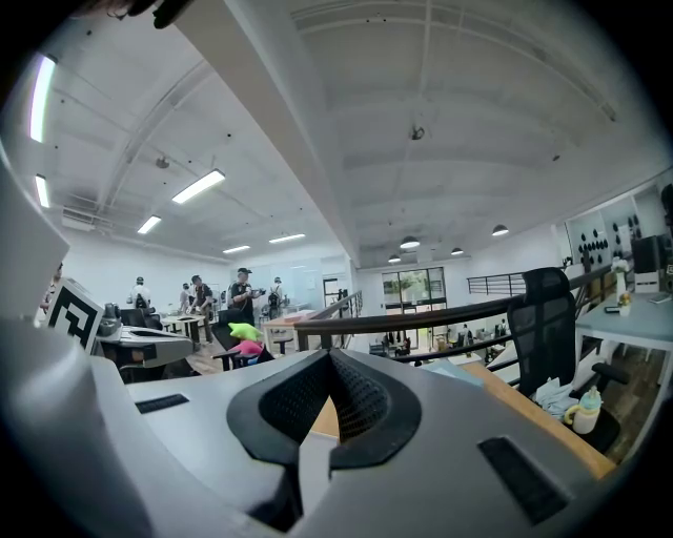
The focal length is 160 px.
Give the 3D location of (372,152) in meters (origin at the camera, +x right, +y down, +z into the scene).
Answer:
(0.717, -2.185, 2.505)

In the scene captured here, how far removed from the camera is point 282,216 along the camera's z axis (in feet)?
15.495

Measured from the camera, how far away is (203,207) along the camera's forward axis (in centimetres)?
342.6

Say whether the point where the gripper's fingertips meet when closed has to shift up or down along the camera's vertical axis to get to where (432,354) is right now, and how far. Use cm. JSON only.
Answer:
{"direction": "down", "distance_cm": 38.6}

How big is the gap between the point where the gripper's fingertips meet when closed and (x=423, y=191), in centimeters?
484.4

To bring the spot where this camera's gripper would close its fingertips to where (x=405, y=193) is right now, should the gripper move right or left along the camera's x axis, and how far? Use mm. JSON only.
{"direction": "right", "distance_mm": 1922}

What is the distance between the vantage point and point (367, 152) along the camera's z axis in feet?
8.189

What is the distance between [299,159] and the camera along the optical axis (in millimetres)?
1049

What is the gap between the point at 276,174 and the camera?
288.8cm

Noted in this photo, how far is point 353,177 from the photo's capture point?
318.0cm

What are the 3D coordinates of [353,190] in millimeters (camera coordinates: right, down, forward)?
(491, -1987, 3675)

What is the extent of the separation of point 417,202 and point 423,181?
3.136 ft

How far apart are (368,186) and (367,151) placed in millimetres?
1092

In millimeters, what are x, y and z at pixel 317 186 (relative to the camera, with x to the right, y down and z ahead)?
(-163, -816, 1426)

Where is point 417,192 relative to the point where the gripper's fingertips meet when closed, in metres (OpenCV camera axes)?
(2.269, -2.160, 3.640)

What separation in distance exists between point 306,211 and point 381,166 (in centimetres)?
251.4

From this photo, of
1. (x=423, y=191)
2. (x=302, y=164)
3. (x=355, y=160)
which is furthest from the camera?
(x=423, y=191)

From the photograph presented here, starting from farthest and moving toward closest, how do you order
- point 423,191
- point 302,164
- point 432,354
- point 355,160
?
1. point 423,191
2. point 355,160
3. point 302,164
4. point 432,354

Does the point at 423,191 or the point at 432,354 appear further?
the point at 423,191

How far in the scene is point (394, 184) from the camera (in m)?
3.439

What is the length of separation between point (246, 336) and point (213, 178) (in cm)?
206.4

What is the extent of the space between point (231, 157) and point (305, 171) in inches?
85.57

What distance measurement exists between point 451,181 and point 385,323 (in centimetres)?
440.6

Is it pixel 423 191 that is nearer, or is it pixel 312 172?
pixel 312 172

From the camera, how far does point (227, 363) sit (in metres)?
1.003

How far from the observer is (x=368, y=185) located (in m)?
3.494
